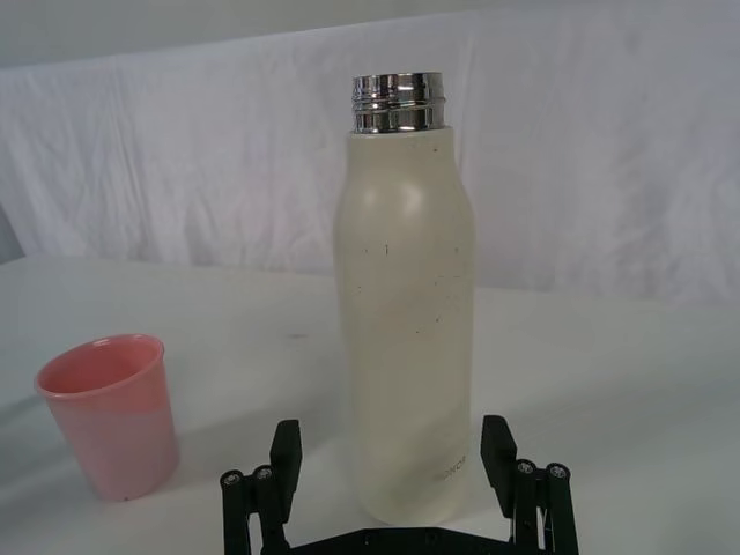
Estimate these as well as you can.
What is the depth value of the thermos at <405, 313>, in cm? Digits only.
19.1

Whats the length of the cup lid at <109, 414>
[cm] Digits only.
9.9

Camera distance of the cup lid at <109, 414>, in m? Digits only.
0.247

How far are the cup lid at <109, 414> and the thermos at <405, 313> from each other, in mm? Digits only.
178

